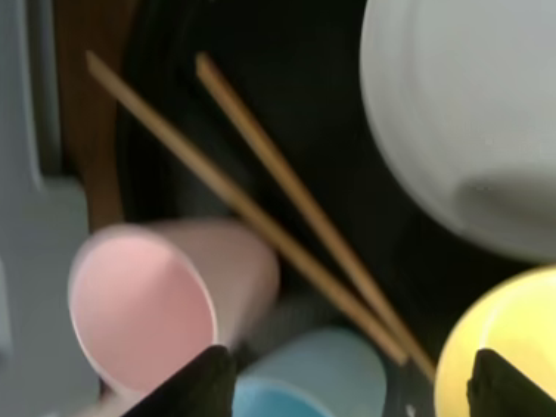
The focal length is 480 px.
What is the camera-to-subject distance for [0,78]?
285 millimetres

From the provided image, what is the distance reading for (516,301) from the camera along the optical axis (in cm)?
21.1

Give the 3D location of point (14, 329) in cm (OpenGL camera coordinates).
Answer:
(-15.2, -7.0, -30.5)

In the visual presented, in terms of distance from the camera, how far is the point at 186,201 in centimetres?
29.9

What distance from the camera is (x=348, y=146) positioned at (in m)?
0.249

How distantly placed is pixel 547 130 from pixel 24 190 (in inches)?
11.38

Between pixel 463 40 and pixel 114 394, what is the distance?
0.324 meters

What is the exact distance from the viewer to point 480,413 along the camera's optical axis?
8.3 cm

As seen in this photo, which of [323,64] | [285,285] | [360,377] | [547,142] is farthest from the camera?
[285,285]

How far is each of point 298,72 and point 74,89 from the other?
0.159 metres

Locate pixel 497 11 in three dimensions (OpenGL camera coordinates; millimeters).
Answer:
(100, 91, -204)

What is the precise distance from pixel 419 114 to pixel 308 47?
7.0 centimetres

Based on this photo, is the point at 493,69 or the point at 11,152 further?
the point at 11,152

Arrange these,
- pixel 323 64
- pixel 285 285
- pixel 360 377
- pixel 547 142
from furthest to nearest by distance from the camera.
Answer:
pixel 285 285, pixel 323 64, pixel 360 377, pixel 547 142

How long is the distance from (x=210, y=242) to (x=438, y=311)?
0.121m

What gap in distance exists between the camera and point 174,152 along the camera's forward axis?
0.974 ft

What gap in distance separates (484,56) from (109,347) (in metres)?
0.220

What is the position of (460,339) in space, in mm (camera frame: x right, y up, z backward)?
(78, -56, -195)

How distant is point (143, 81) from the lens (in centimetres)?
28.7

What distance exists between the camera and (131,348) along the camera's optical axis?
0.237 metres

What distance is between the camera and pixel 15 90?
0.958 ft

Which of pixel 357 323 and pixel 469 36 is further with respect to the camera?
pixel 357 323
